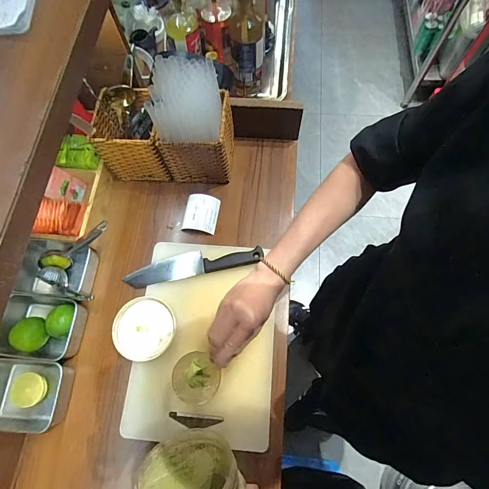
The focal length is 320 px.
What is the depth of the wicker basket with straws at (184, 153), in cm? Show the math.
Opposite edges: (184, 54), (184, 183)
Physical size across the view ≈ 24.9 cm
Size in the image = 183 - 54 = 129 px
Distance from the camera = focal length × physical size / size in the image = 320 × 24.9 / 129 = 61.8 cm
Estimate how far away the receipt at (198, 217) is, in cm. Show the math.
Opposite edges: (205, 194), (197, 231)
Physical size across the view ≈ 8.0 cm
Size in the image = √((205 - 197)² + (231 - 194)²) = 38 px
Distance from the camera = focal length × physical size / size in the image = 320 × 8.0 / 38 = 67.4 cm
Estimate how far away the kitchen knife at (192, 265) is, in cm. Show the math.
Opposite edges: (122, 279), (262, 250)
Physical size across the view ≈ 28.0 cm
Size in the image = √((262 - 122)² + (279 - 250)²) = 143 px
Distance from the camera = focal length × physical size / size in the image = 320 × 28.0 / 143 = 62.7 cm
